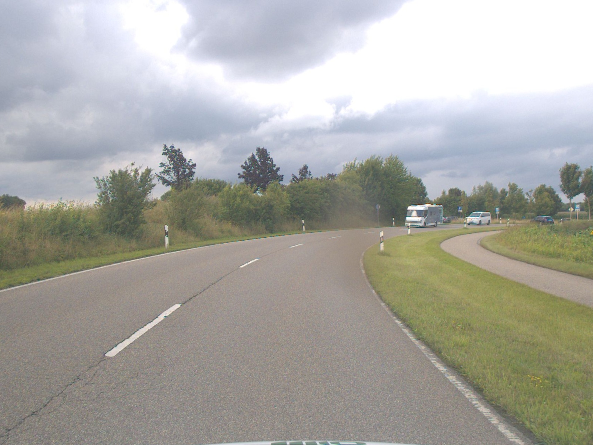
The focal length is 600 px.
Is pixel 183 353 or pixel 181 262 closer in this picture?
pixel 183 353

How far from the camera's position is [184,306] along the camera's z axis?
1030 cm

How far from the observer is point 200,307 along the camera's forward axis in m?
10.2

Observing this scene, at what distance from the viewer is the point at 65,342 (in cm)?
715

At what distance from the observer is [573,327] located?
8870mm

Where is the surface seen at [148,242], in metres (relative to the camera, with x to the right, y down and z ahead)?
(-7.07, 0.91, 28.52)

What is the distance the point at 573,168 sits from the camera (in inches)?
2814

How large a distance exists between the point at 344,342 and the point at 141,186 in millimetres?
23102

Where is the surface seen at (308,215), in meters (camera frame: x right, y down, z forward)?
(1.29, -0.72, 61.71)

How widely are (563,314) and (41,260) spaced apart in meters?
14.9

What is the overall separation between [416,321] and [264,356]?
9.61 ft

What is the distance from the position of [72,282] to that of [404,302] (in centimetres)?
752

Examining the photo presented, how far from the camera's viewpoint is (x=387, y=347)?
7.28m

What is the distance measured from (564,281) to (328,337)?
10.4 metres

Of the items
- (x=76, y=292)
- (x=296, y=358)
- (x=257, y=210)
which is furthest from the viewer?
(x=257, y=210)

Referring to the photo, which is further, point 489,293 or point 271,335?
point 489,293

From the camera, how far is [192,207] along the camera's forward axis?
35855 mm

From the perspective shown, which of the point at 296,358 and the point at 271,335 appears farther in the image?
the point at 271,335

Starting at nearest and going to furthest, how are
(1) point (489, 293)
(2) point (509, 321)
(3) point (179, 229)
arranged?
(2) point (509, 321), (1) point (489, 293), (3) point (179, 229)

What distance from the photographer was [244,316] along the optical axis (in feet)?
30.9

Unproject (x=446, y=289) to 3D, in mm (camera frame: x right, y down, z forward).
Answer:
(3292, 1392, 13209)

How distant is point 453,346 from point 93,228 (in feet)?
68.5

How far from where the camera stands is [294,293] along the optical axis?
12.3m
